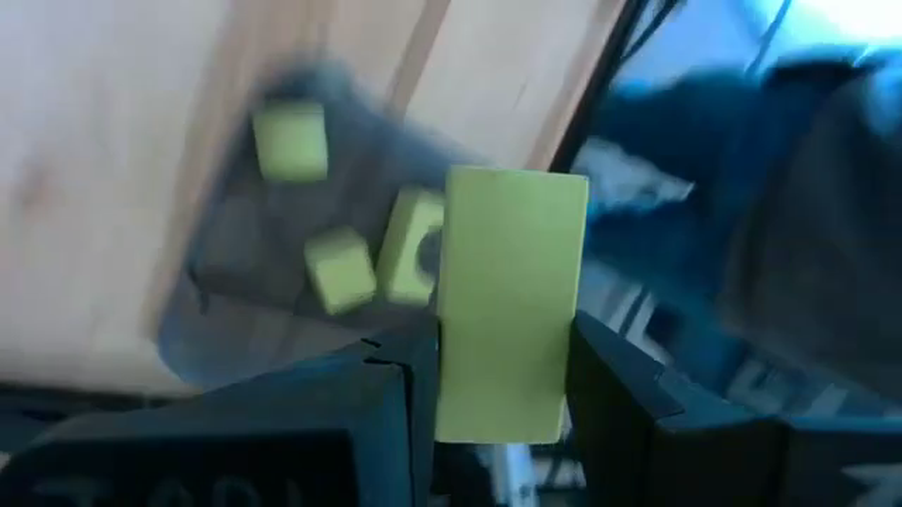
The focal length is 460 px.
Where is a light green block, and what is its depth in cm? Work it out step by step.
Pixel: (515, 210)
Endpoints: (496, 442), (518, 170)
Apparent span = √((518 − 496)² + (442 − 170)²) = 273 px
Actual span ≈ 5.9 cm
Distance from the camera = focal length × actual span ÷ apparent span = 460 × 5.9 ÷ 273 = 9.9 cm
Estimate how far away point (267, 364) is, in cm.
28.5
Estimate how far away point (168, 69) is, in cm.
21.7
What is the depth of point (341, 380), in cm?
6.5
